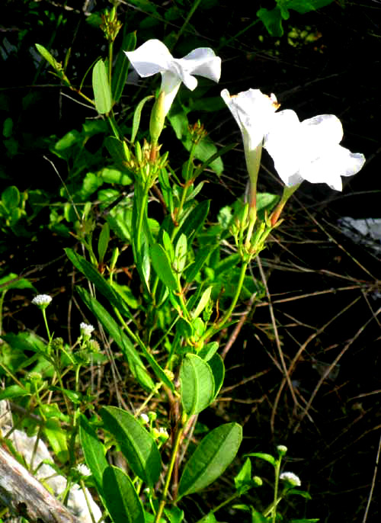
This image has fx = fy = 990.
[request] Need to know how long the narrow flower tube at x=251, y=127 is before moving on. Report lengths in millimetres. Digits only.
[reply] 64
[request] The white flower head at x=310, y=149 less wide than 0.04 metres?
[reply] no
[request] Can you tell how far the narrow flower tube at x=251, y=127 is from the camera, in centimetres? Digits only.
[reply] 55.2
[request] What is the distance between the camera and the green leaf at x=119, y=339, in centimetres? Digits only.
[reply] 62.2
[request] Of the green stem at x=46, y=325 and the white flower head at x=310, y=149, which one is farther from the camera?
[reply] green stem
